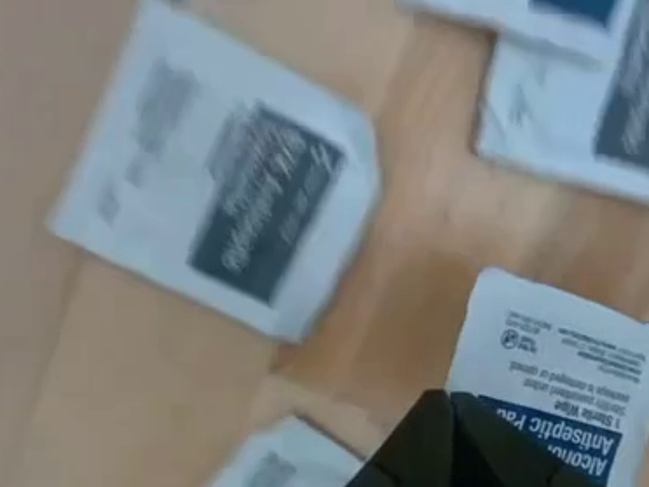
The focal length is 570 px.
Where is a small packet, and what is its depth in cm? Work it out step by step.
Position in the image: (222, 192)
Edge pixels: (97, 113), (361, 237)
Span in the image = sqrt((361 - 97)^2 + (237 - 113)^2) = 292 px
Actual span: about 5.8 cm
Distance = focal length * actual span / span in the image = 570 * 5.8 / 292 = 11.3 cm
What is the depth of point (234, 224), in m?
0.119
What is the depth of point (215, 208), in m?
0.118
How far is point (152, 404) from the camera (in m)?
0.126
